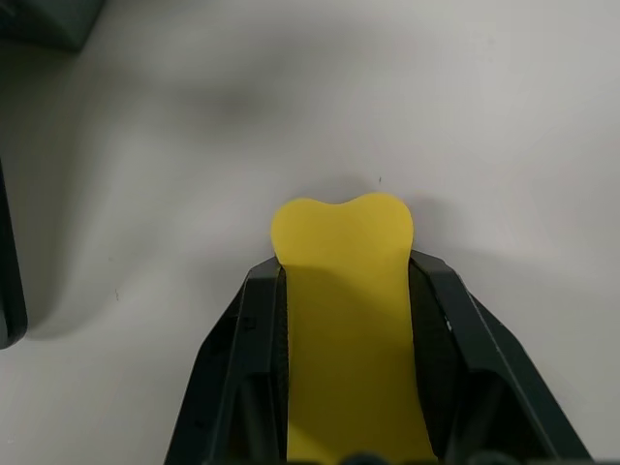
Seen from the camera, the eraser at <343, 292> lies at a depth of 0.085 metres.
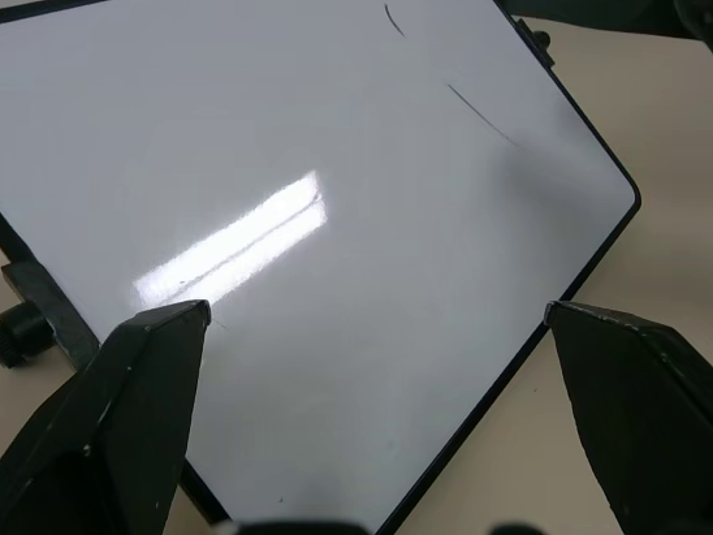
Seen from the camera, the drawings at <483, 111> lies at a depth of 0.262 metres.
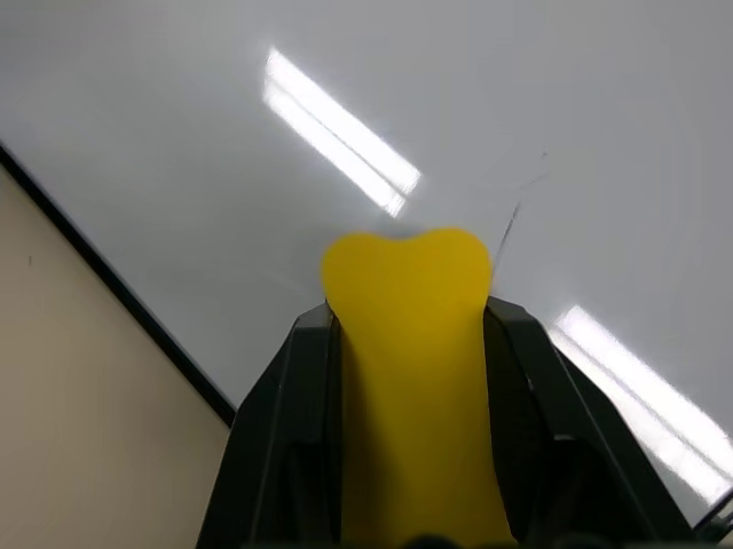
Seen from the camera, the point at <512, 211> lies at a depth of 0.113 metres.
